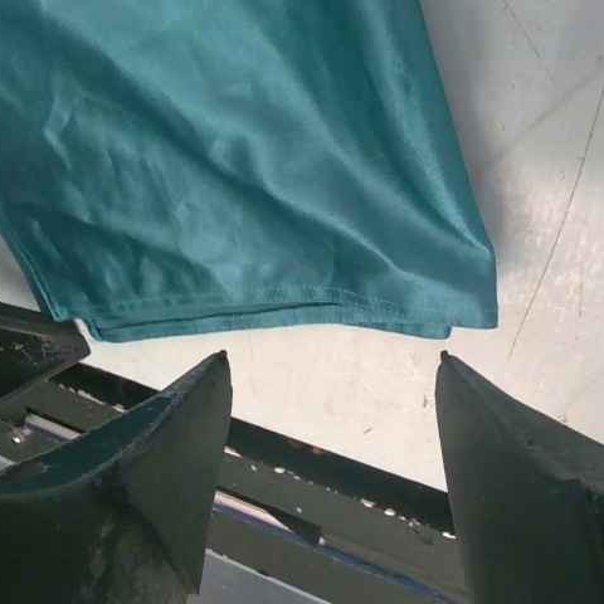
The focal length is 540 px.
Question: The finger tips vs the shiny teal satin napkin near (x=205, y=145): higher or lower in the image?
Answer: lower

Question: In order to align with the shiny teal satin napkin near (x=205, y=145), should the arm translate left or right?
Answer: left

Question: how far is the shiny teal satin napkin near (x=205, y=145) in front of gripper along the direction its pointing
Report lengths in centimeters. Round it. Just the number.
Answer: 10

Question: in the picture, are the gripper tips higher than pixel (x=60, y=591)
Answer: yes

